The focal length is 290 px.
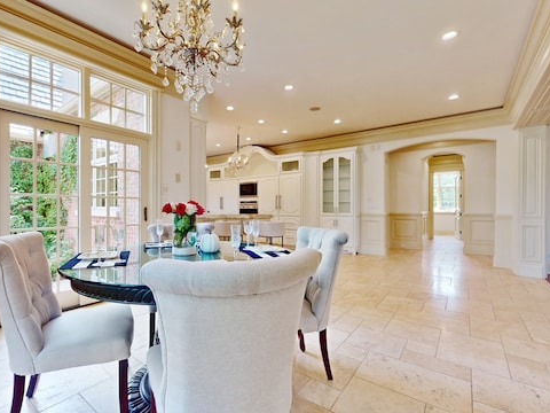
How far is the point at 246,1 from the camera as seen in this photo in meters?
2.37

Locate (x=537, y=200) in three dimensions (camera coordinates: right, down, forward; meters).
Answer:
(3.82, -0.09, 4.72)

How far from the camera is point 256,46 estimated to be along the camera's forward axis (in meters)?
3.04

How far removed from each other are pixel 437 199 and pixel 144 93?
10.7 metres

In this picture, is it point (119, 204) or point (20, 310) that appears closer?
point (20, 310)

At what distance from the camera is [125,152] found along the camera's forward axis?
3.13 meters

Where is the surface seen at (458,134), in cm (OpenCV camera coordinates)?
(341, -135, 587)

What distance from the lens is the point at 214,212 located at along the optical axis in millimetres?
8195

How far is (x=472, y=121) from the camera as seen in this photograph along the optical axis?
5688mm

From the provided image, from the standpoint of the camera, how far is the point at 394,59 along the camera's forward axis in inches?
137

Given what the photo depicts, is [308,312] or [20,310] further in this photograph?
[308,312]

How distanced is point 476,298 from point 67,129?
477 centimetres

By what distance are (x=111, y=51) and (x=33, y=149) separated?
1.31 m

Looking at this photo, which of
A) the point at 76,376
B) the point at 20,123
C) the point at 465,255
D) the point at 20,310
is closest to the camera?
the point at 20,310

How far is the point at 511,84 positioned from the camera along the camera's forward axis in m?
4.34

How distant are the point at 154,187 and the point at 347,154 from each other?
4.59 m

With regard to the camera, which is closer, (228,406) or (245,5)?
(228,406)

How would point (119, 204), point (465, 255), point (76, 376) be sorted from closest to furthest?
point (76, 376) < point (119, 204) < point (465, 255)

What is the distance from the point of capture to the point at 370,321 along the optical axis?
2.76 meters

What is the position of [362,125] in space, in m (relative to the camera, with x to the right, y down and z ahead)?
(1.77, -1.68, 6.21)

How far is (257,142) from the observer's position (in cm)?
762

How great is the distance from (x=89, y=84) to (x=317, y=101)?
3.27 m

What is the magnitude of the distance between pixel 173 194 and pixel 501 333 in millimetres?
3565
